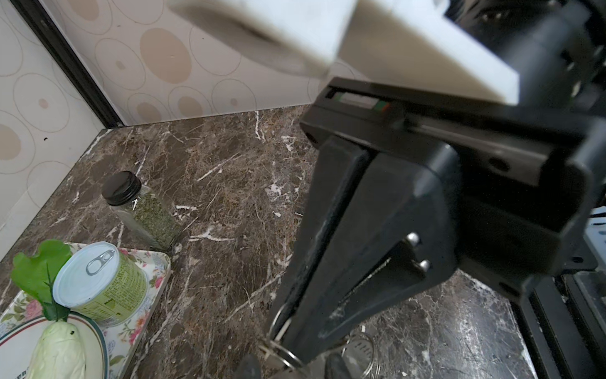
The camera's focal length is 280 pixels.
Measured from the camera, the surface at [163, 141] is five hundred fifty-eight millimetres away.
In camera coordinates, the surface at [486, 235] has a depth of one hundred one millimetres.
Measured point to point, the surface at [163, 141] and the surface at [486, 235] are five hundred eighty-four millimetres apart.
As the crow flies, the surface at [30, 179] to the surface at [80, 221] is one hundred seventy-one millimetres.
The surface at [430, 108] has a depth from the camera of ninety-eight millimetres.
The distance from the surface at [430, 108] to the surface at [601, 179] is forty-six millimetres.
